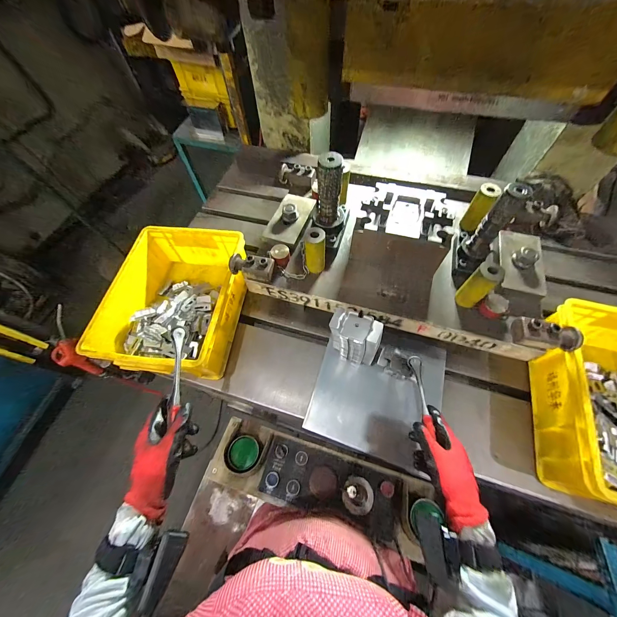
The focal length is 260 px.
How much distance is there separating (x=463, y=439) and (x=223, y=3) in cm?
74.2

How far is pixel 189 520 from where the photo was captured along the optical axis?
1184mm

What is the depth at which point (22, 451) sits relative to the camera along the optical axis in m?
1.471

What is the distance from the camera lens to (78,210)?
2.002 meters

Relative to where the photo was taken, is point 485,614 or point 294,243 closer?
point 485,614

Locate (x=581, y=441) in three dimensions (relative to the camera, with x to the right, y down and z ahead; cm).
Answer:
(43.5, 21.1, 41.5)

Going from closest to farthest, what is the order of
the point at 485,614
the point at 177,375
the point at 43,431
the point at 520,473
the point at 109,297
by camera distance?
the point at 485,614, the point at 177,375, the point at 520,473, the point at 109,297, the point at 43,431

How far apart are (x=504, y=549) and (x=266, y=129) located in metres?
1.911

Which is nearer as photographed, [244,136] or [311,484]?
[311,484]

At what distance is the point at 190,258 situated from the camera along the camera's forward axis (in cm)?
74.7

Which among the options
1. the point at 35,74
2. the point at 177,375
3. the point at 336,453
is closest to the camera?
the point at 177,375

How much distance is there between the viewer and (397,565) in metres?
0.517

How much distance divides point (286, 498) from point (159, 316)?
497mm

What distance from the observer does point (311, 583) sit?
0.229 m

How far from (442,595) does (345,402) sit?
0.298 metres

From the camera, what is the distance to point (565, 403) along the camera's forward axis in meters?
0.469

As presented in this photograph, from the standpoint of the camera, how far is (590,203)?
56.44 inches

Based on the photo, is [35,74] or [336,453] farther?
[35,74]

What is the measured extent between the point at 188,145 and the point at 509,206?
4.839 feet

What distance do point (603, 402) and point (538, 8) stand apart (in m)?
0.646

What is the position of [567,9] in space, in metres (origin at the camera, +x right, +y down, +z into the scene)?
(0.186, -0.214, 0.187)

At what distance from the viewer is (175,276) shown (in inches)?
28.84

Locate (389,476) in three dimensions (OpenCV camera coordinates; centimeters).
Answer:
(18.5, 38.4, 59.5)
